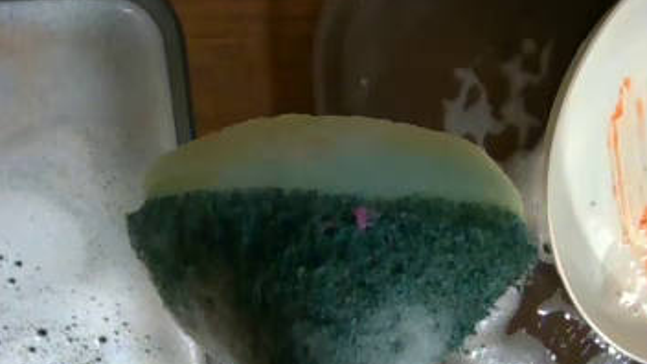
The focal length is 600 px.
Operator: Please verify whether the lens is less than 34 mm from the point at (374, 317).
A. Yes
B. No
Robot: B. No
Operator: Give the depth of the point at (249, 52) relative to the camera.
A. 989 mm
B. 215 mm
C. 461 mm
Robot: B. 215 mm
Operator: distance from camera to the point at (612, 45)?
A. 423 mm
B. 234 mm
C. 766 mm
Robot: B. 234 mm
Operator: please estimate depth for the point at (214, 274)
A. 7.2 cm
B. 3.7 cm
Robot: A. 7.2 cm
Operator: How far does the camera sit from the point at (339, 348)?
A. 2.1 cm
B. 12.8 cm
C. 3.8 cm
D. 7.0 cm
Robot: D. 7.0 cm
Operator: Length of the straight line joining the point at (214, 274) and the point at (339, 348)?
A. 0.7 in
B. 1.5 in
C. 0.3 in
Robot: A. 0.7 in
